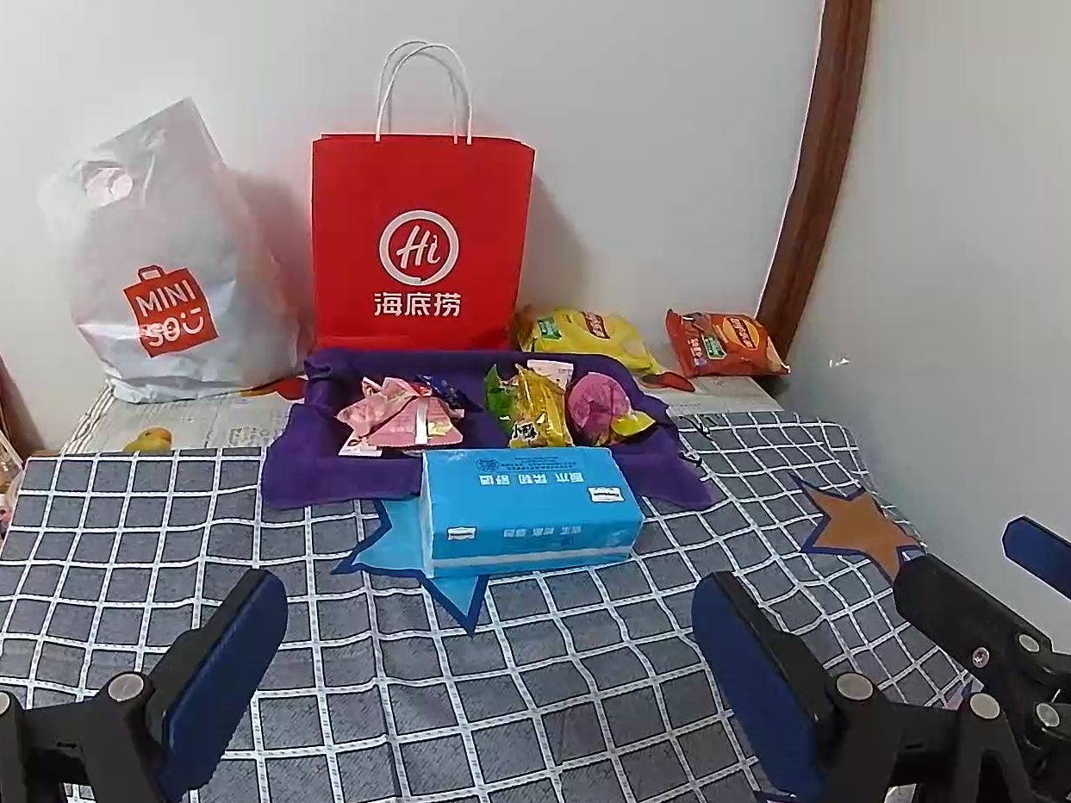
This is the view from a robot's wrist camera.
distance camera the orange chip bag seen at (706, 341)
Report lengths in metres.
0.709
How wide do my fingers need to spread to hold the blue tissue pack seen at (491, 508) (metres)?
0.093
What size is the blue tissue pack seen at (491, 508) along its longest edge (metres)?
0.161
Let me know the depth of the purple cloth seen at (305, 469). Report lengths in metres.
0.411
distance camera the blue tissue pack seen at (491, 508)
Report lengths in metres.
0.364
